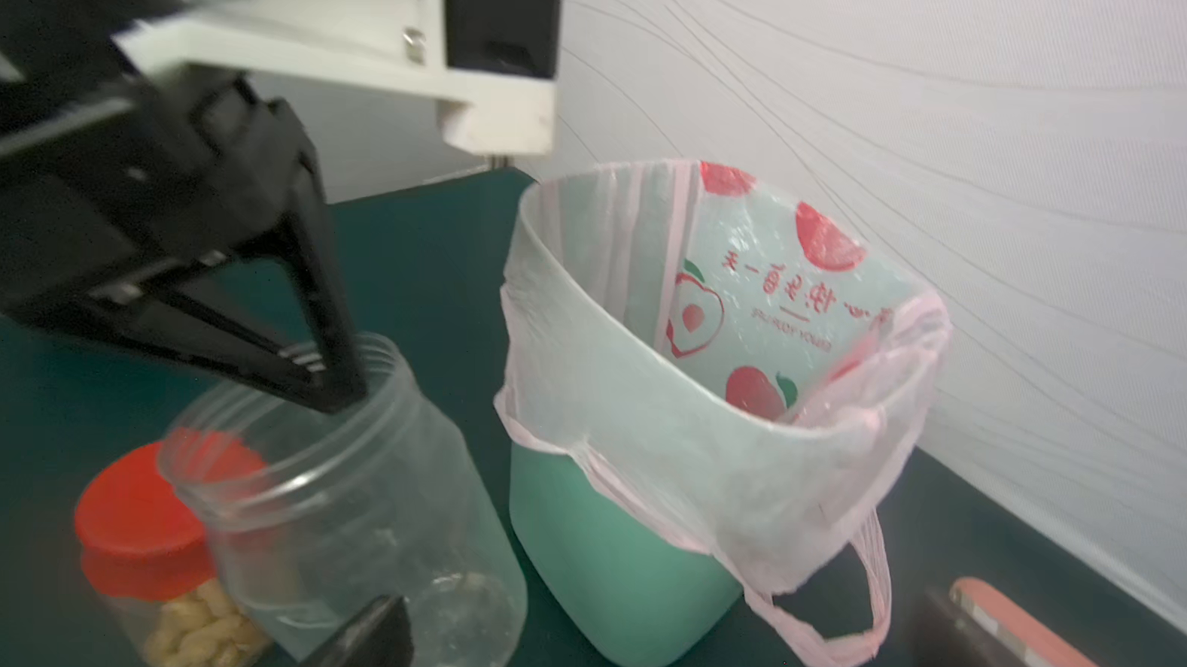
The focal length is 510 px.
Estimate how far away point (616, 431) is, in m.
0.218
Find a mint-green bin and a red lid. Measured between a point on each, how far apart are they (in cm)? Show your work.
Mint-green bin: at (643, 593), depth ~ 30.8 cm
Red lid: at (146, 552), depth ~ 22.1 cm
Difference across the image ~ 22.4 cm
Depth difference = 30.8 - 22.1 = 8.7 cm
Distance = sqrt(difference across the image**2 + depth difference**2) = sqrt(22.4**2 + 8.7**2) = 24.0 cm
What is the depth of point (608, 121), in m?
0.744
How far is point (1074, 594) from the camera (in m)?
0.527
